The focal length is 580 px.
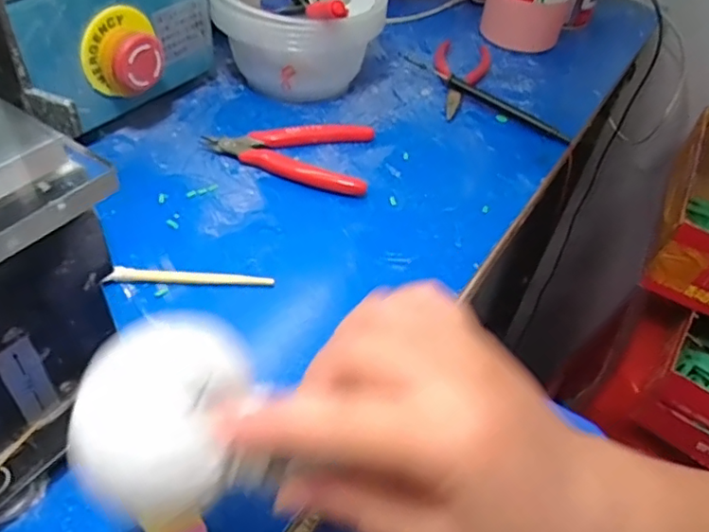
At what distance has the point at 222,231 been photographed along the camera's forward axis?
1.207 ft

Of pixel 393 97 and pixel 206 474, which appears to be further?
pixel 393 97

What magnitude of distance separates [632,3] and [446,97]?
301 millimetres

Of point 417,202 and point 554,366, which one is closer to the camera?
point 417,202

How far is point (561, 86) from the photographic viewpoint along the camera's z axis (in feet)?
1.749

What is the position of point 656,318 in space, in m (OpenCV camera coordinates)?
(0.362, 0.063, 0.694)

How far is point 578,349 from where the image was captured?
1.145 m

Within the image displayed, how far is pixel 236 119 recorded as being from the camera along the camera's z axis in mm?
455

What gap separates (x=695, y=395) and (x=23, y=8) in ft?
2.025

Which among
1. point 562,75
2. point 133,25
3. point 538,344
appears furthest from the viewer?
point 538,344

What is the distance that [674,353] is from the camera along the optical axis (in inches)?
22.64

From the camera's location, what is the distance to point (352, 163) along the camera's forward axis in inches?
16.81

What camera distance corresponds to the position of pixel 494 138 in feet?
1.529

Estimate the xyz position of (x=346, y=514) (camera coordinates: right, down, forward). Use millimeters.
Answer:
(-3, 83, 194)

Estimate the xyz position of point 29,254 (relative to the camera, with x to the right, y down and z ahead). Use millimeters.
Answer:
(-114, -4, 204)

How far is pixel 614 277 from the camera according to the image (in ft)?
3.289

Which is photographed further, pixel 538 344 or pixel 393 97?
pixel 538 344

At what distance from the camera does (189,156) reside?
16.41 inches

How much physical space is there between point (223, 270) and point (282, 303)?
4.3 centimetres

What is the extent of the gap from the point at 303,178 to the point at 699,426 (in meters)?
0.461

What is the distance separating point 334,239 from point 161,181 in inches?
5.08

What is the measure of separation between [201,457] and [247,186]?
24.9cm

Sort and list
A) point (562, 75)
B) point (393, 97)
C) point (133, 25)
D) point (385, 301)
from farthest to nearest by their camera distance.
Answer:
point (562, 75)
point (393, 97)
point (133, 25)
point (385, 301)
